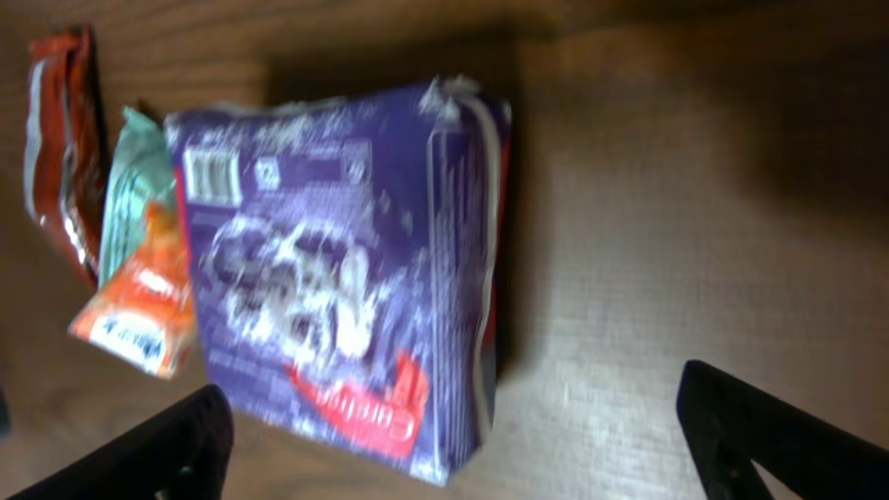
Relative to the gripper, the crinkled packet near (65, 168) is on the left.
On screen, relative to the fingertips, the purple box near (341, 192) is higher.
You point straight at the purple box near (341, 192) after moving 29 mm left and 32 mm up.
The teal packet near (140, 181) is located 208 mm from the end effector's fingertips.
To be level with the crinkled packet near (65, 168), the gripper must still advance 190 mm.
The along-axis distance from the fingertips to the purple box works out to 53 mm.
